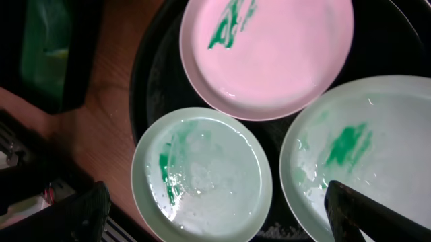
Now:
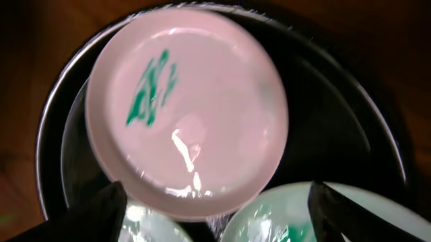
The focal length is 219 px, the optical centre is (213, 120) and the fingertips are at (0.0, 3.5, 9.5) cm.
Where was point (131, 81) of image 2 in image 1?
[216, 12]
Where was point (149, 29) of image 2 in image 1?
out of view
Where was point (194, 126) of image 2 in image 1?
[266, 45]
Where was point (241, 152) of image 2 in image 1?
[305, 65]
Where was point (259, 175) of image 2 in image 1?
[321, 83]
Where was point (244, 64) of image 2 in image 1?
out of view
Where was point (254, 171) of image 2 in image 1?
[317, 80]
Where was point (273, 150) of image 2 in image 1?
[336, 60]
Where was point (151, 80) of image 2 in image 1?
[233, 10]
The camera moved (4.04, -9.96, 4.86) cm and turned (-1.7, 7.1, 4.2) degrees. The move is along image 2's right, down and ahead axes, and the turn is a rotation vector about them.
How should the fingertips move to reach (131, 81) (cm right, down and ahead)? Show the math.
Same point in image 1: (216, 12)
Lens distortion: small
With the camera's turn undone = (216, 12) rotated by (1.7, -7.1, -4.2) degrees = (180, 4)
Shift in y = 4 - 81 = -77 px
Pixels from centre = 4 - 120 = -116 px
Depth = (focal length × move down - pixels from centre × move ahead) / shift = (219 × (-9.96) - (-116) × 4.86) / (-77) = (-2181.24 - (-563.76)) / (-77) = -1617.48 / (-77) = 21.0 cm
Right of the camera = (x - centre x) × depth / focal length = (131 - 213) × 21.0 / 219 = -7.9 cm
Down from the camera = (y - centre y) × depth / focal length = (81 - 120) × 21.0 / 219 = -3.7 cm
Offset = (right, down, depth) - fingertips = (-7.9, -3.7, 21.0) - (0.0, 3.5, 9.5) = (-7.9, -7.2, 11.5) cm
Between the fingers? no
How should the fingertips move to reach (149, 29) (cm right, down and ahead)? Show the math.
Same point in image 1: out of view, so can't triangulate
Depth by eye ≈ 17.5 cm
Right of the camera = (x - centre x) × depth / focal length = (149 - 213) × 17.5 / 219 = -5.1 cm
Down from the camera = (y - centre y) × depth / focal length = (29 - 120) × 17.5 / 219 = -7.3 cm
Offset = (right, down, depth) - fingertips = (-5.1, -7.3, 17.5) - (0.0, 3.5, 9.5) = (-5.1, -10.8, 8.0) cm
Between the fingers? no
